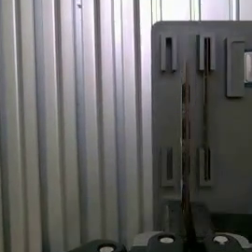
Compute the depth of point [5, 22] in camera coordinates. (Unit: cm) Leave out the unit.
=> 37.3
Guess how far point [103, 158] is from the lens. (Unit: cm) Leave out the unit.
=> 38.3
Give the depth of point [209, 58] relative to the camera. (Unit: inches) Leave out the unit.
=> 13.3
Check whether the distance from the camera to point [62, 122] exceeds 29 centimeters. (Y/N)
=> Y.
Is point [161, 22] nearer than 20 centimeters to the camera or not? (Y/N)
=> N.
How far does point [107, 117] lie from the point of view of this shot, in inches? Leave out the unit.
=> 14.8
